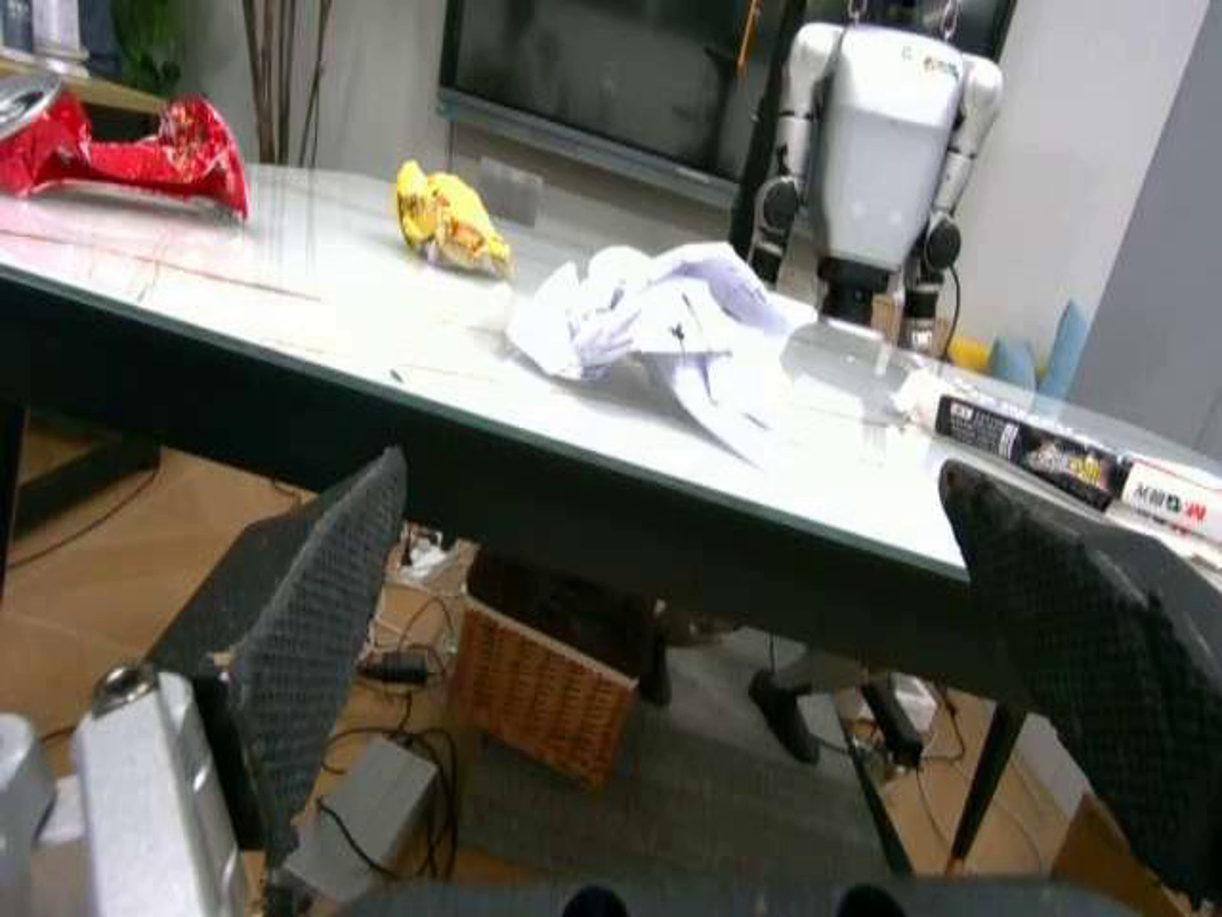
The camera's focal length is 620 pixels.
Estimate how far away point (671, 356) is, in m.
0.286
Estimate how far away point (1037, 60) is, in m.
2.300
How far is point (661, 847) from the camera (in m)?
1.026
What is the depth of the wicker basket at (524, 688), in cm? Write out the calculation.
Actual size ≈ 29.4 cm
Edges: (458, 655), (618, 736)
Size in pixels = √((618 − 458)² + (736 − 655)²) = 179 px
Distance from the camera = focal length × actual size / size in pixels = 620 × 29.4 / 179 = 101.8 cm
